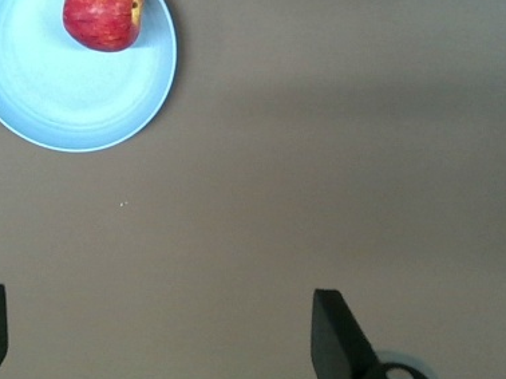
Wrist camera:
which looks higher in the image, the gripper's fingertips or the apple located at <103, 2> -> the apple located at <103, 2>
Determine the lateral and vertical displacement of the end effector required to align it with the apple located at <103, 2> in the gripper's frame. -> left 0.062 meters, up 0.136 meters
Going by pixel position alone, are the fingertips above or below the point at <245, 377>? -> above
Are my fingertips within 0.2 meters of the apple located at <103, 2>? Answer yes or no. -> no
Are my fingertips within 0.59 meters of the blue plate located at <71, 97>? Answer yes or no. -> yes
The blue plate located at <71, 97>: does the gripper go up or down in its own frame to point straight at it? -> up
